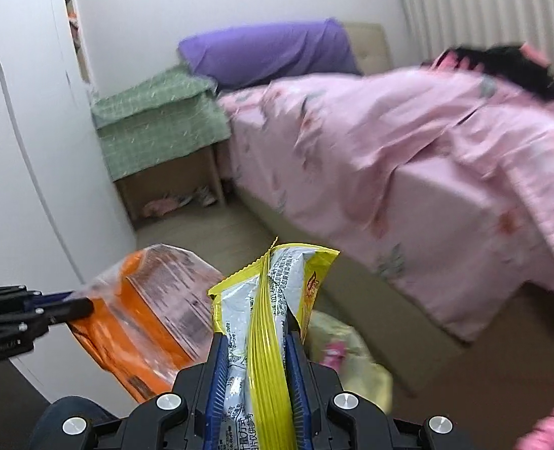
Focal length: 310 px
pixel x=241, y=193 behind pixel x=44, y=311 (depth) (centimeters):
158
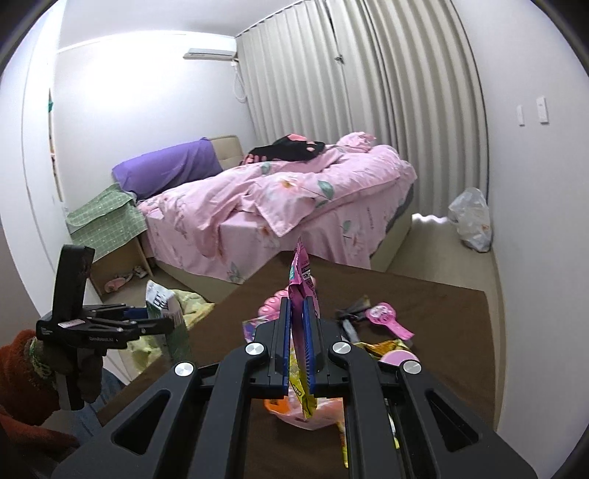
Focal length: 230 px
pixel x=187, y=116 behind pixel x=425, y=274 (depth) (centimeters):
88
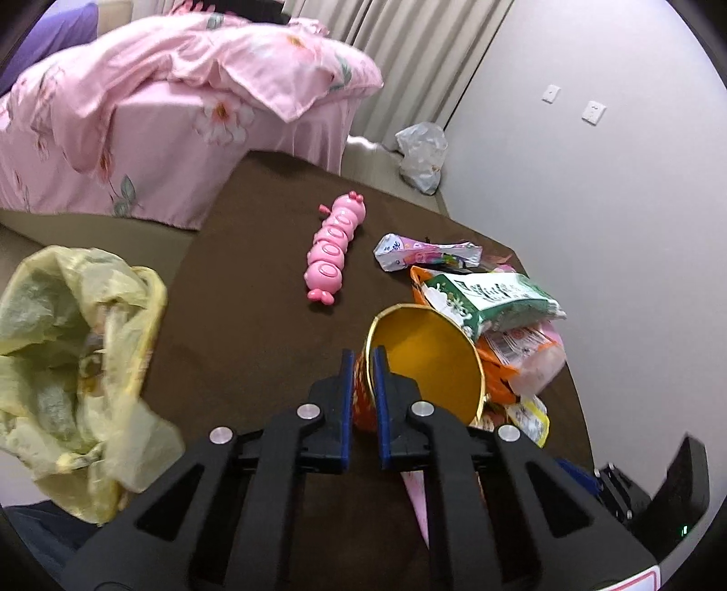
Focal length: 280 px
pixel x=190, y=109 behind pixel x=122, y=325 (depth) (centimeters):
15
